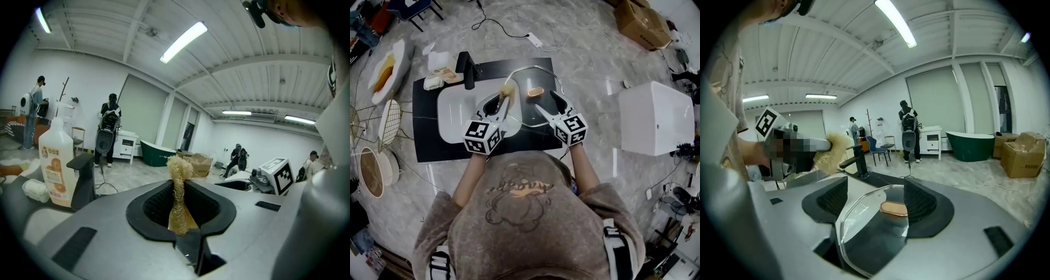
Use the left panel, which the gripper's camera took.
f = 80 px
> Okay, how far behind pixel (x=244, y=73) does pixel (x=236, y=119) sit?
7.5 feet
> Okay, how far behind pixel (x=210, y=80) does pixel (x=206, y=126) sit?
7.5 feet
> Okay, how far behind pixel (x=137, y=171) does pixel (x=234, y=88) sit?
0.9 feet
